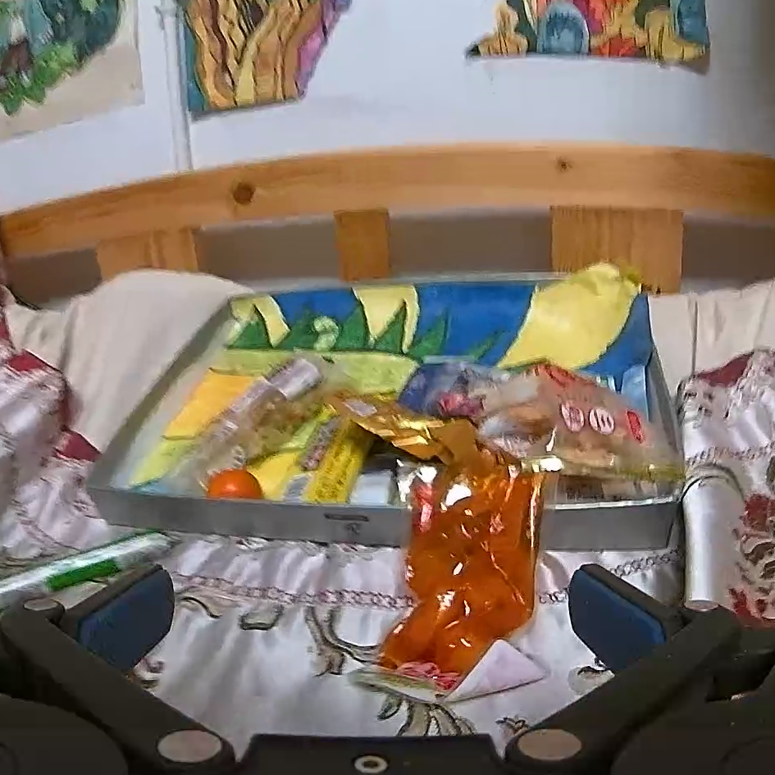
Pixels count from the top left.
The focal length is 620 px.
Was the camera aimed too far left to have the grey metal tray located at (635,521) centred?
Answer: yes
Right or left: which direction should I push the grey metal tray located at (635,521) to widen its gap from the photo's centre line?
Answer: right
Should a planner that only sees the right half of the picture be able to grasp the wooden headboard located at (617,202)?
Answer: yes
